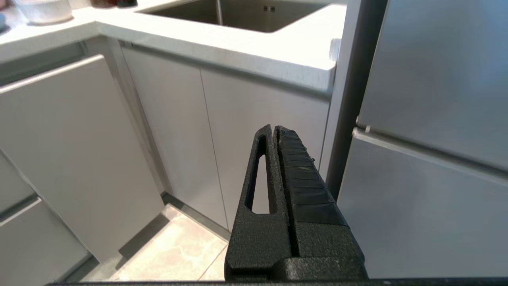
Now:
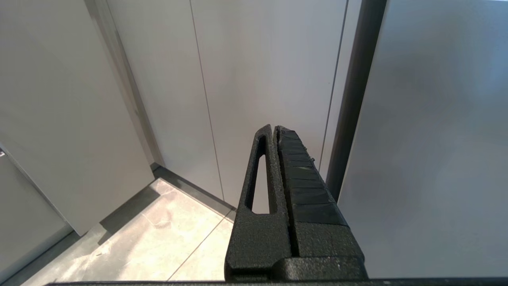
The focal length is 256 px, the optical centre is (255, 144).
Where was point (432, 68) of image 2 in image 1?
[390, 167]
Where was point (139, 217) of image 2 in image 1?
[151, 242]
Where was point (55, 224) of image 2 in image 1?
[77, 253]
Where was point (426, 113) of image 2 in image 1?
[388, 194]
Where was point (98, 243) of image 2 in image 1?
[115, 268]
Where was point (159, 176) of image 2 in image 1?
[168, 202]
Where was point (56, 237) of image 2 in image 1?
[79, 264]
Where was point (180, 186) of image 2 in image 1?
[187, 211]
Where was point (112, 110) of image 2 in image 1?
[130, 155]
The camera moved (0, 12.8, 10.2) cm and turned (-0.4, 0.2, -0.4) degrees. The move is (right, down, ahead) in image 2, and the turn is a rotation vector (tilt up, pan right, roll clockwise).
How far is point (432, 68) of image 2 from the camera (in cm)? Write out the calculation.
Match in image 1: (390, 167)
Lens distortion: small
With the camera's turn undone = (390, 167) rotated by (0.4, -0.2, 0.4) degrees = (389, 166)
Disparity in y = 166 − 68 = 98 px
Pixels from centre = 166 − 144 = 22 px
Depth = (focal length × move down − pixels from centre × move ahead) / disparity = (256 × 12.8 − 22 × 10.2) / 98 = (3276.8 − 224.4) / 98 = 3052.4 / 98 = 31.1 cm
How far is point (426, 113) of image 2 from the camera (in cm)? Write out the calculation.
Match in image 1: (388, 194)
Lens distortion: small
With the camera's turn undone = (388, 194) rotated by (0.4, -0.2, 0.4) degrees = (386, 193)
Disparity in y = 193 − 113 = 80 px
Pixels from centre = 193 − 144 = 49 px
Depth = (focal length × move down − pixels from centre × move ahead) / disparity = (256 × 12.8 − 49 × 10.2) / 80 = (3276.8 − 499.8) / 80 = 2777 / 80 = 34.7 cm
